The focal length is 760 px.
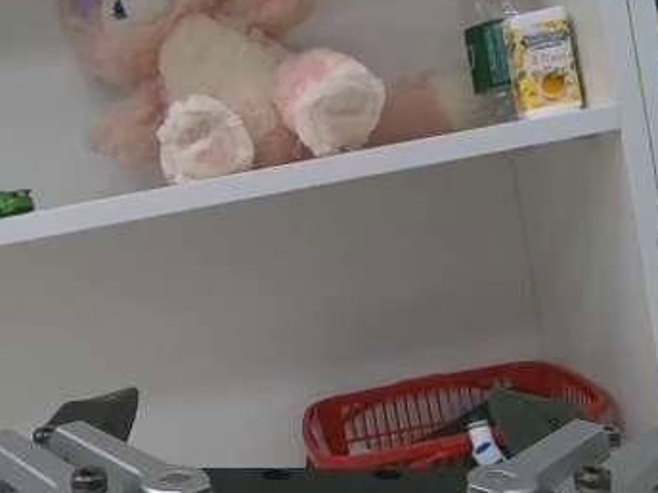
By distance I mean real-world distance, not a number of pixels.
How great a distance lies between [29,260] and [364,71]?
40.0cm

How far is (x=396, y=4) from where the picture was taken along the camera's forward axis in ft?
2.439

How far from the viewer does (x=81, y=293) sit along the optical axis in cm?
73.8

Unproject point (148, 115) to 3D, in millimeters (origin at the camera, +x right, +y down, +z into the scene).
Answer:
(-159, -115, 650)

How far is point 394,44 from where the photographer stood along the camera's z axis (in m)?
0.746

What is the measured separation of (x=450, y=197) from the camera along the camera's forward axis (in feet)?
2.501

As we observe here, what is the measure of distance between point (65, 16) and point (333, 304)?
38.3cm

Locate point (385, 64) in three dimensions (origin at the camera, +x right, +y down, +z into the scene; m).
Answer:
(0.055, -0.181, 0.747)

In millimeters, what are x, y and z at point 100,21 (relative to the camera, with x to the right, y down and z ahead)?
(-207, -203, 662)

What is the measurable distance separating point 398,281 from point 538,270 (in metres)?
0.136

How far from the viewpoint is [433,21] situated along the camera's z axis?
747 mm

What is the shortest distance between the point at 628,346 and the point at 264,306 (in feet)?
1.101

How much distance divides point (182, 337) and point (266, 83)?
0.280 meters

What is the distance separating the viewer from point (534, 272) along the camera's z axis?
2.502 ft

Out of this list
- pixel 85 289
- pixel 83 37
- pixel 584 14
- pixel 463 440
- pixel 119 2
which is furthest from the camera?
pixel 85 289

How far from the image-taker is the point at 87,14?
67.2 centimetres

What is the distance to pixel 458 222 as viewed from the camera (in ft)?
2.509

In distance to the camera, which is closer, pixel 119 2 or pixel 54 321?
pixel 119 2

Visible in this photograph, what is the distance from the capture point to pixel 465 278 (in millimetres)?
770

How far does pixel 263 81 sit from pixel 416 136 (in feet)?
0.512

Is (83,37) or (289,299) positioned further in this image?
(289,299)

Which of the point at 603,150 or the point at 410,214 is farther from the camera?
the point at 410,214

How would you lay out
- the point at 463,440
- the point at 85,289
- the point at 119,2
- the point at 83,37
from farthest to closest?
the point at 85,289
the point at 83,37
the point at 119,2
the point at 463,440
